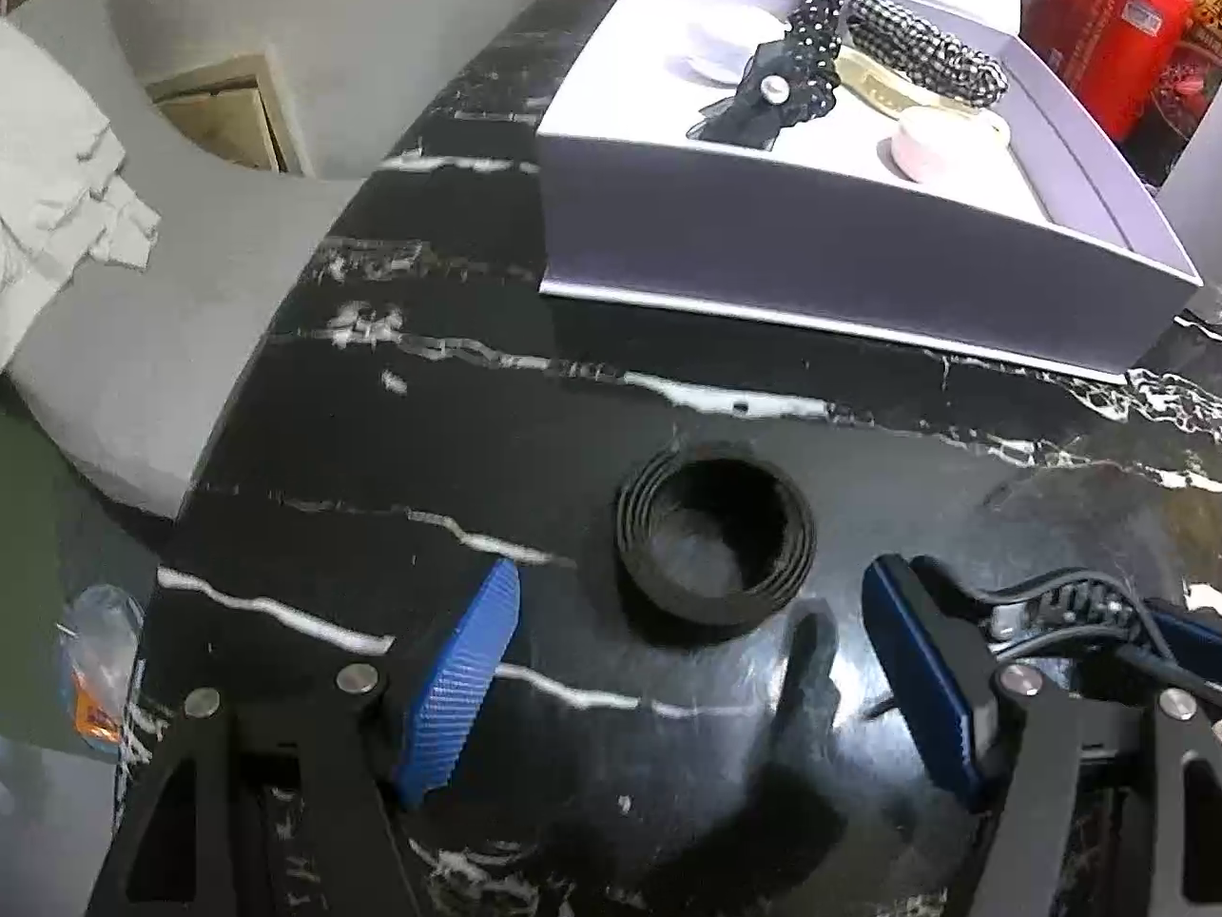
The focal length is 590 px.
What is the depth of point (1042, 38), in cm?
29.9
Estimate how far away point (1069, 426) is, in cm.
17.4
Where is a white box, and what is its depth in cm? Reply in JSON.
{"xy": [1057, 264], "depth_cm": 14.9}
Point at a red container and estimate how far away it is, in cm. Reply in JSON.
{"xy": [1110, 15], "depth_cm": 24.3}
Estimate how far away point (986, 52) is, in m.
0.276
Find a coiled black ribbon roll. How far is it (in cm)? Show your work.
Pixel: (713, 531)
Endpoints: (615, 513), (813, 556)
Size in pixels = sqrt((813 - 615)^2 + (556 - 513)^2) = 203 px
Actual size: about 4.6 cm
Depth = focal length * actual size / size in pixels = 590 * 4.6 / 203 = 13.4 cm
